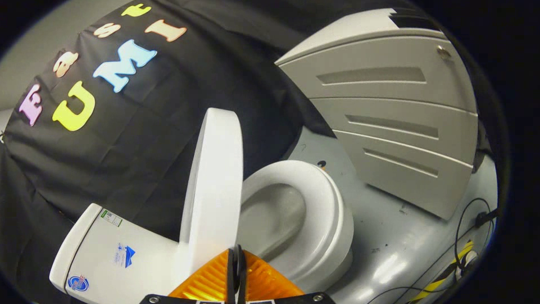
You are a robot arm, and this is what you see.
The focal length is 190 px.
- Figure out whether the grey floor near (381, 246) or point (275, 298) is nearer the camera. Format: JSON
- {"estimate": "point (275, 298)"}
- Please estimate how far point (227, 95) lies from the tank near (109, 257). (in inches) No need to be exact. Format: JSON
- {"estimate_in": 37}
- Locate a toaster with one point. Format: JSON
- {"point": null}
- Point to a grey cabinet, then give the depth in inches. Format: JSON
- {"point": [392, 127], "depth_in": 10}
